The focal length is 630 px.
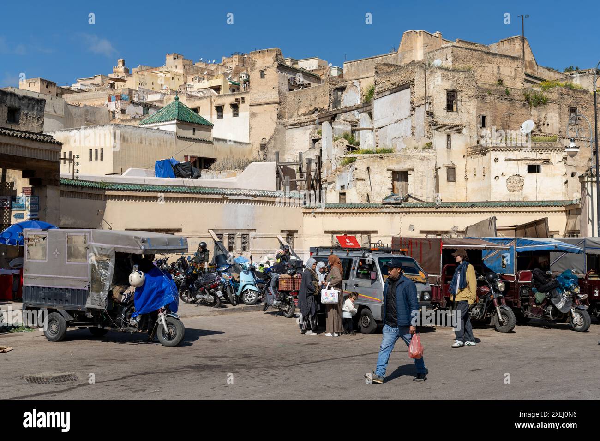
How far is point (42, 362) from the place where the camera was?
33.4 feet

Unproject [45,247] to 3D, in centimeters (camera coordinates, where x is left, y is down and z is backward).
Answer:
(516, 54, -1271)

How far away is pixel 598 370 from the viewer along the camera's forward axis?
400 inches

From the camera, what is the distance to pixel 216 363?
412 inches

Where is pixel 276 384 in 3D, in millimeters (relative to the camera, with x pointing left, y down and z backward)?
(335, 2313, -8828)

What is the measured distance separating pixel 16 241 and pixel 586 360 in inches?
572

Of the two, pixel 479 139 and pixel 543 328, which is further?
pixel 479 139

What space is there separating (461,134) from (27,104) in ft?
98.5

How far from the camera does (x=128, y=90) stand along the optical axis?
78.8 meters

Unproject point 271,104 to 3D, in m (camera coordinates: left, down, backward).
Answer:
(2.70, -11.06, -59.66)

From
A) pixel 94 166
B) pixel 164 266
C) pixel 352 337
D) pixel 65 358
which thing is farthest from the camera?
pixel 94 166

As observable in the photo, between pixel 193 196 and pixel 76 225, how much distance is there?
5.97 m

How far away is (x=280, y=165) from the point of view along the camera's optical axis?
116ft

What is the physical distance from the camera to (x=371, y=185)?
40.5 m

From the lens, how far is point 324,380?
9.20m

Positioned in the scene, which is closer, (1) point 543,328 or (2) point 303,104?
(1) point 543,328

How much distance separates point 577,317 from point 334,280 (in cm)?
623

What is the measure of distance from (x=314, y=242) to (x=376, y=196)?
884 cm

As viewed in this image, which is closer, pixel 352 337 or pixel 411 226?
pixel 352 337

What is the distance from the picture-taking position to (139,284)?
38.2 feet

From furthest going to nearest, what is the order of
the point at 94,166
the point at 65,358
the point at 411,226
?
the point at 94,166
the point at 411,226
the point at 65,358

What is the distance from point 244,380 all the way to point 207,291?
33.9 ft

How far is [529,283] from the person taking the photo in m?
16.4
